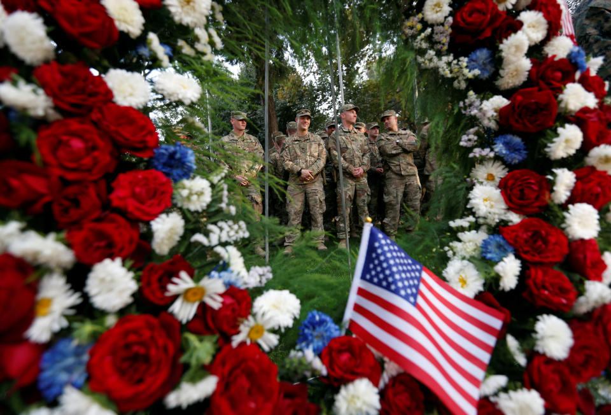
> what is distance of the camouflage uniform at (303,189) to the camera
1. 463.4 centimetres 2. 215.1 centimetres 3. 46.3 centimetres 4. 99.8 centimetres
1.
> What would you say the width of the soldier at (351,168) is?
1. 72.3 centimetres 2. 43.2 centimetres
2.
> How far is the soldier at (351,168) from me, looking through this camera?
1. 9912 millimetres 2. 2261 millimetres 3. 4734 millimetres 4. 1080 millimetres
3.
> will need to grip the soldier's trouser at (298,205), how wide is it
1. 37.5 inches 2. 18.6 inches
2.
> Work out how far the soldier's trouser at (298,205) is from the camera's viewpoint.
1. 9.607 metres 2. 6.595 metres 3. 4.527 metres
3.
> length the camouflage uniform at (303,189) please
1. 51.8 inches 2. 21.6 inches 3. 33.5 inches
1.
